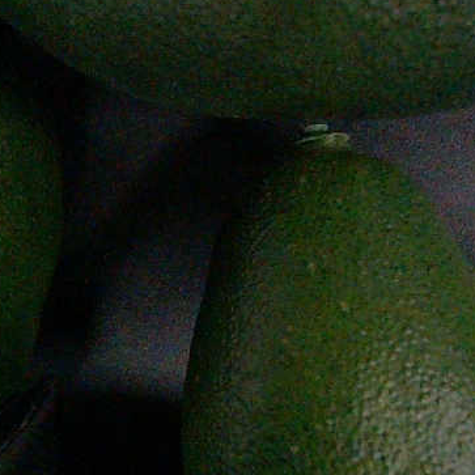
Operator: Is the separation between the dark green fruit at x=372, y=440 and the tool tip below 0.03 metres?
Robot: nope
